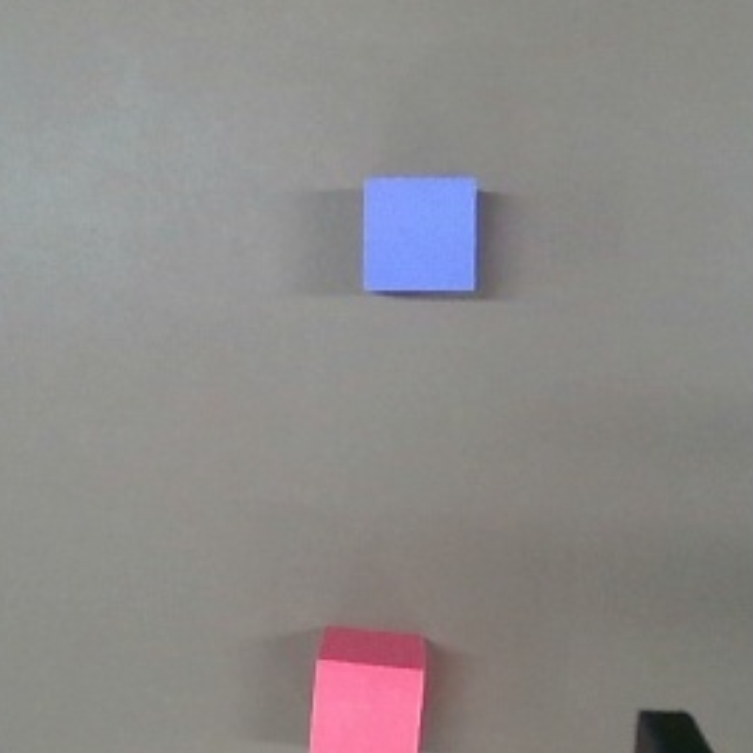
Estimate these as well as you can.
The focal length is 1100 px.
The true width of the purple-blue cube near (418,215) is 59 mm.
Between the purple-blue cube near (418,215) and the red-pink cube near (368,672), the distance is 254 mm.
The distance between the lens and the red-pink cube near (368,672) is 608 mm.
